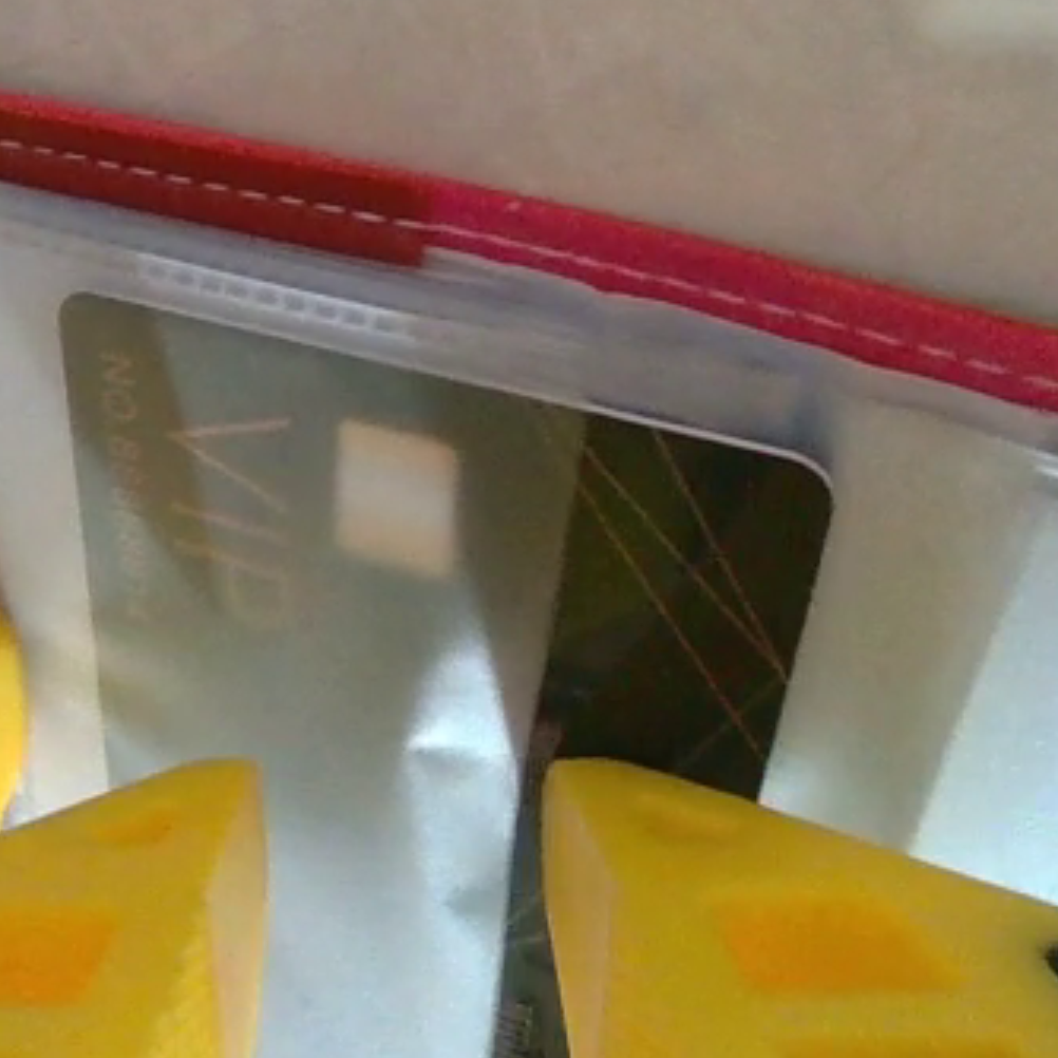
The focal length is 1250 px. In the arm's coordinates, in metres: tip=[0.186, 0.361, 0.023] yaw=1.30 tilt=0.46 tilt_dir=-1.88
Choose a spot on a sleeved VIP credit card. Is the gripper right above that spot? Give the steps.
Sleeved VIP credit card: pixel (343, 508)
Going straight down, the gripper lands at: (449, 755)
Gap right in the image ≈ -0.009 m
Gap up in the image ≈ 0.021 m
Image right, in the arm's axes = (cos(yaw), sin(yaw)) = (cos(1.30), sin(1.30)) = (0.267, 0.964)
Image up, in the arm's axes = (-sin(yaw), cos(yaw)) = (-0.964, 0.267)
Move = gap right * image right + gap up * image up = -0.009 * (0.267, 0.964) + 0.021 * (-0.964, 0.267) = (-0.023, -0.003) m
Goal = tip + move = (0.186, 0.361) + (-0.023, -0.003) = (0.163, 0.358) m
Distance to move = sqrt((-0.023)^2 + (-0.003)^2) = 0.023 m
Lined up (within 0.02 m)? 0.023 >= 0.02, so no
